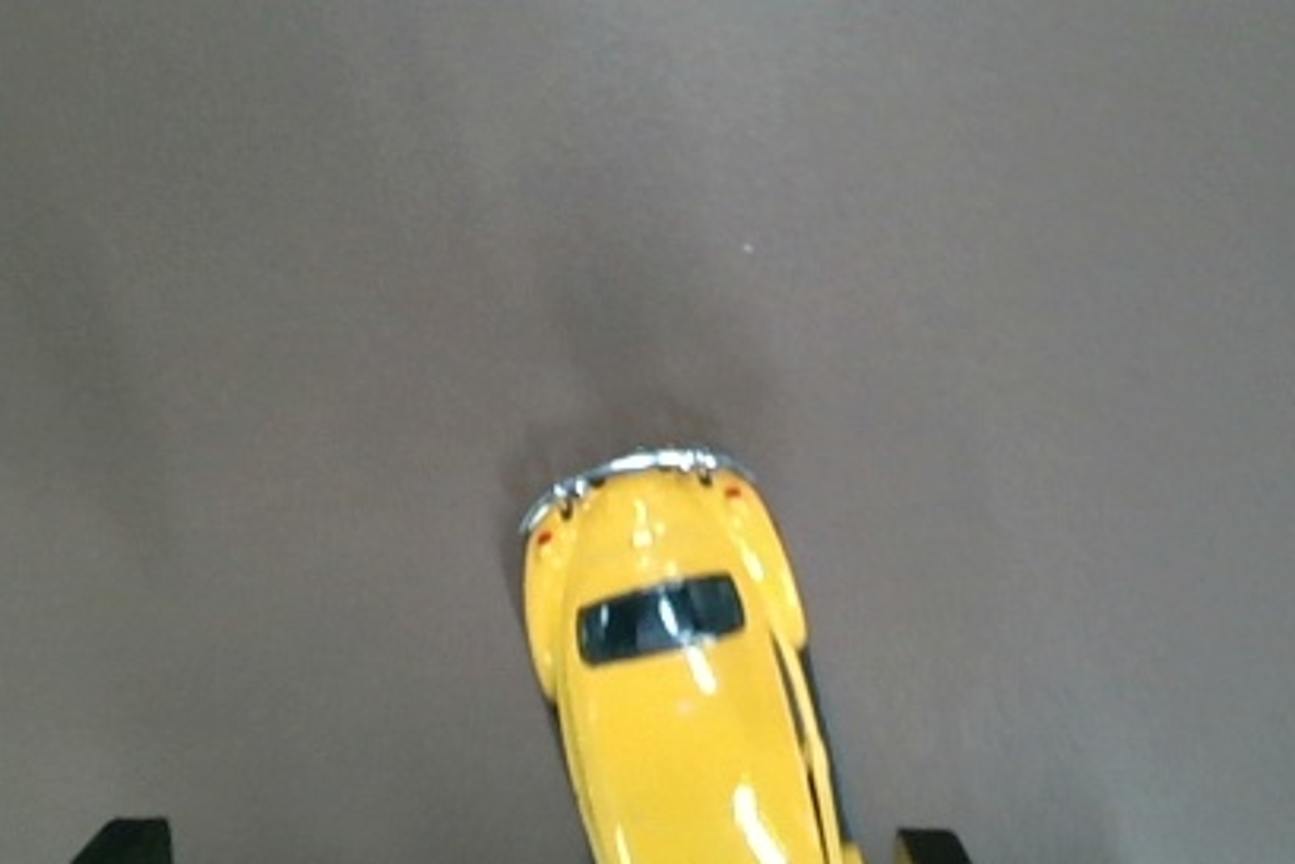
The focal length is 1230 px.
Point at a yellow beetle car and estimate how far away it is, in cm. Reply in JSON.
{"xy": [663, 602], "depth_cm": 19.8}
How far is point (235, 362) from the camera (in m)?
0.222
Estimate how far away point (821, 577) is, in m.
0.223
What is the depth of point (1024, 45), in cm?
21.6
